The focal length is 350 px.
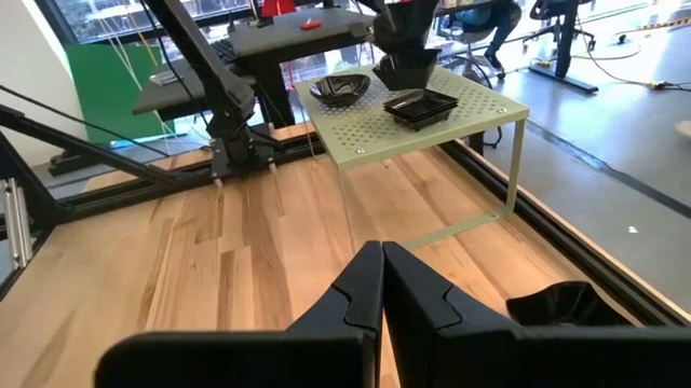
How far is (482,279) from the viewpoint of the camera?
0.40m

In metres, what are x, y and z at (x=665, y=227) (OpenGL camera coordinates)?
(1.374, -0.140, -1.524)

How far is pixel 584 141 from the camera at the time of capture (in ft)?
7.13

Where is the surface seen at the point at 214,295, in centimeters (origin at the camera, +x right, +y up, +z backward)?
(-17.4, -12.6, -43.9)

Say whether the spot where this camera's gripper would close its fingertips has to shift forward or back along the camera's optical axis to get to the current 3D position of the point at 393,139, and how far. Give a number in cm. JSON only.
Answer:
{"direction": "forward", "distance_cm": 27.3}

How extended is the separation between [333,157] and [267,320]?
7.81 inches

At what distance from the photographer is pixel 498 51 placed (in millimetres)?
3216

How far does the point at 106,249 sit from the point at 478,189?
1.942ft

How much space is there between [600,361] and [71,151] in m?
0.74

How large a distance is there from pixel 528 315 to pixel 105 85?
3.44 metres

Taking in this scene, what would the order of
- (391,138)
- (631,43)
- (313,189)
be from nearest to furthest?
(391,138) → (313,189) → (631,43)

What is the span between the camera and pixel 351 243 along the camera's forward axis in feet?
1.54

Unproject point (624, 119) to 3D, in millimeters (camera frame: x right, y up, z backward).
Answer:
(1804, 512, -2301)

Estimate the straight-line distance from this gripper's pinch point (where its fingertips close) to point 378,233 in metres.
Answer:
0.38

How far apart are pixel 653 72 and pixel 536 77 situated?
0.83 metres

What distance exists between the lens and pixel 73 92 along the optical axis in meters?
2.86

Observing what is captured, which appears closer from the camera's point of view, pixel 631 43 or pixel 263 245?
pixel 263 245

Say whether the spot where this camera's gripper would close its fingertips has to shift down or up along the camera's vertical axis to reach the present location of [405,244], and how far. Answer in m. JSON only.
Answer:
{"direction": "down", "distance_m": 0.045}

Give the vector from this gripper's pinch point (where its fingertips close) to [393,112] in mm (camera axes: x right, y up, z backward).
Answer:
(36, 114, -290)

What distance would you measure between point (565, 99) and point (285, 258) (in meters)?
2.92

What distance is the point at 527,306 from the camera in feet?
1.10

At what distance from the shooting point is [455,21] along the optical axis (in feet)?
9.83

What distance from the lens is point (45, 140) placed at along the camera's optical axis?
56.0 centimetres

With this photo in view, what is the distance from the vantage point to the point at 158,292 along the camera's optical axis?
18.01 inches

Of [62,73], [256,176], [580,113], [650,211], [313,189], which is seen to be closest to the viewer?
[313,189]

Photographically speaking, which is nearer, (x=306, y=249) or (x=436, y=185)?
(x=306, y=249)

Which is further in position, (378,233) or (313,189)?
(313,189)
